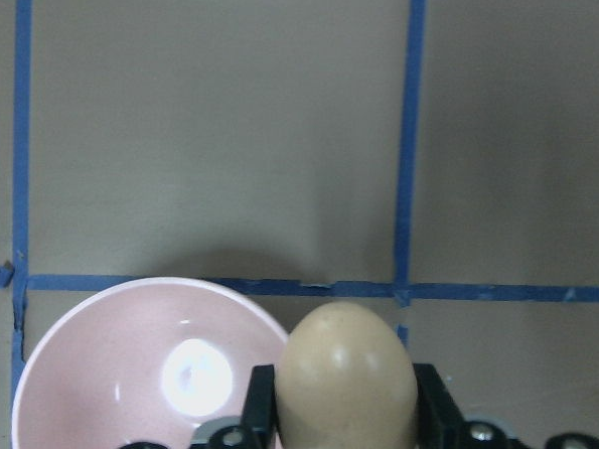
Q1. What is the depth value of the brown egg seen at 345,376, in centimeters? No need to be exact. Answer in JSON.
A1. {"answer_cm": 13}

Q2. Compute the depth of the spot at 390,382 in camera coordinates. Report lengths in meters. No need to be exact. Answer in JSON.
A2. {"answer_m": 0.13}

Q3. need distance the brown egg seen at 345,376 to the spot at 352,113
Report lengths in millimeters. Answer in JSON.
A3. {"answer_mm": 202}

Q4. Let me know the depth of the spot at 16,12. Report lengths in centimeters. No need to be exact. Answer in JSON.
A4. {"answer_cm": 30}

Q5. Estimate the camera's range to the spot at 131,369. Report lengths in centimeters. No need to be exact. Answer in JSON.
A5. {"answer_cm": 29}

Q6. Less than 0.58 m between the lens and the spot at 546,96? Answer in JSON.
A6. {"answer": true}

